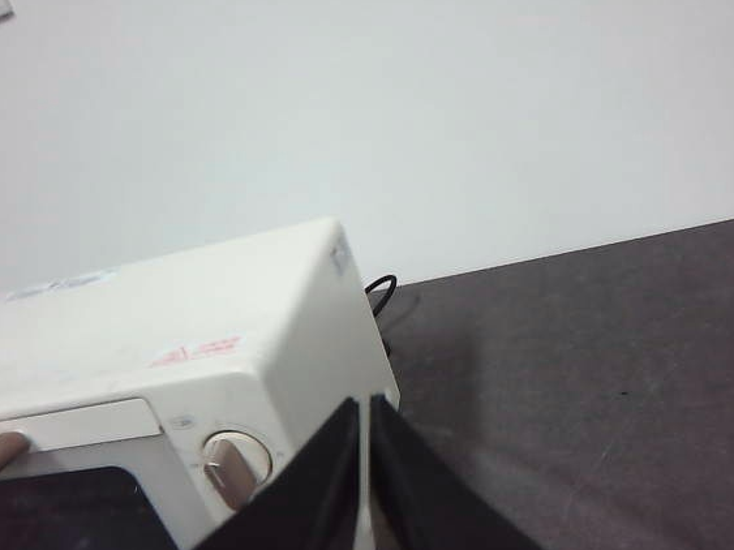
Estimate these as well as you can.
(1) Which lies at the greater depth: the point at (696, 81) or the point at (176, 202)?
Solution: point at (176, 202)
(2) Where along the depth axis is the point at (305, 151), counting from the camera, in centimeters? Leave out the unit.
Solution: 73.5
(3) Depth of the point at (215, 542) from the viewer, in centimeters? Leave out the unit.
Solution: 7.2
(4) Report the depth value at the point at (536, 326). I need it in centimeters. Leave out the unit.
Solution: 61.7
